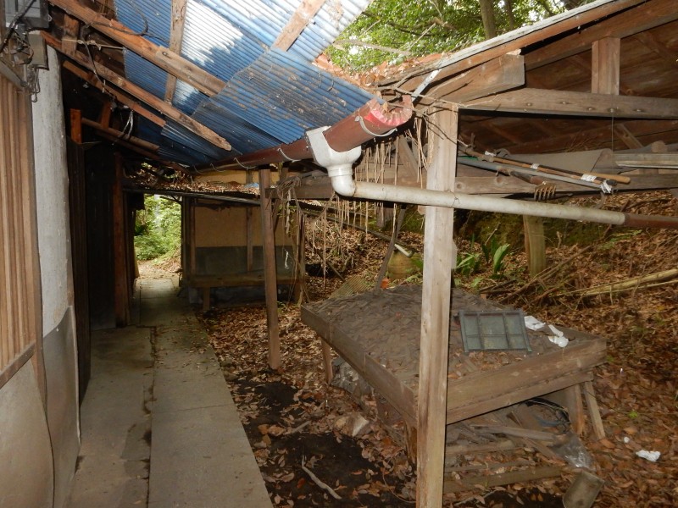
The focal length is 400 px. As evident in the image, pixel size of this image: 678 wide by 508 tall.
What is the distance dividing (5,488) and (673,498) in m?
5.62

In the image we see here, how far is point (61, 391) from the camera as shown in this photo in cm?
384

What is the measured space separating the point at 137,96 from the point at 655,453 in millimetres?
6998

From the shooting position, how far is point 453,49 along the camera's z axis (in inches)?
108

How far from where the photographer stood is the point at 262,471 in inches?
174

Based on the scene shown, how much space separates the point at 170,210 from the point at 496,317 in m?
23.2

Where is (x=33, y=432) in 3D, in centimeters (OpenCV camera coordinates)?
(-218, 127, 288)

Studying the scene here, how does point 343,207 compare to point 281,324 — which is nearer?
point 343,207

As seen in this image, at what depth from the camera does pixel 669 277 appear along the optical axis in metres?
7.65

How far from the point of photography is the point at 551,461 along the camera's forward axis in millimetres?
4480

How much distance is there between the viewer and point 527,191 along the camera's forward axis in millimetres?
4000

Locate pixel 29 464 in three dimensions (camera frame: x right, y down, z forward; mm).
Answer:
(-2138, 1453, 2785)

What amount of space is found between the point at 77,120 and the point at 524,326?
688 cm

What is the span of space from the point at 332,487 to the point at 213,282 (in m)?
7.58

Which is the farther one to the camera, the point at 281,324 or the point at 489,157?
the point at 281,324

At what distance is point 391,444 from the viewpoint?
4832 millimetres

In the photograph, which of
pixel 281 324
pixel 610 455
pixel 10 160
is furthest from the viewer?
pixel 281 324

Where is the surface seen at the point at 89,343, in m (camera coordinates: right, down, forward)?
(-4.03, 1.44, 6.52)

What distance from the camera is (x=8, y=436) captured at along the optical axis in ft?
8.17

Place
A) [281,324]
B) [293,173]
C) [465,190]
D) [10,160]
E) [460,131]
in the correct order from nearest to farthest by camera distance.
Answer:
[10,160]
[465,190]
[460,131]
[293,173]
[281,324]

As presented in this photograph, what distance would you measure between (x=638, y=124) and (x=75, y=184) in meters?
7.39

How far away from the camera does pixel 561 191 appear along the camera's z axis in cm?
440

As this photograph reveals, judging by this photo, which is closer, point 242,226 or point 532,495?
point 532,495
